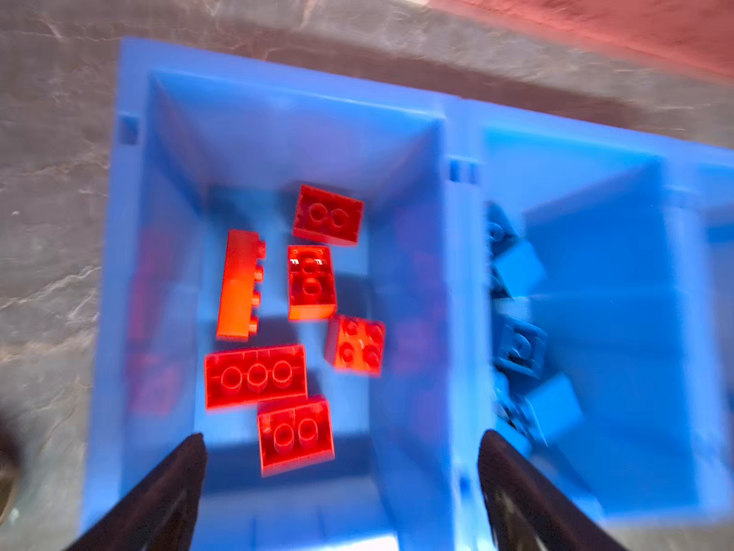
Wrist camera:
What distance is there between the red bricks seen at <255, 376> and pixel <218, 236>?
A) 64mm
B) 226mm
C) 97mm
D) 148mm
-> C
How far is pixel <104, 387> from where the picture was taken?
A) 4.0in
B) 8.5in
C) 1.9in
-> A
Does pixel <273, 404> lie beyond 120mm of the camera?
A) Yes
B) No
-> A
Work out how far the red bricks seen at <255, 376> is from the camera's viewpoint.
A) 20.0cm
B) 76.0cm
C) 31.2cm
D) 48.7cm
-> A
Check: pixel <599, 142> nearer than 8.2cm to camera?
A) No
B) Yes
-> A
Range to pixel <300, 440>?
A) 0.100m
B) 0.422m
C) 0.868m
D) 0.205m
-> D
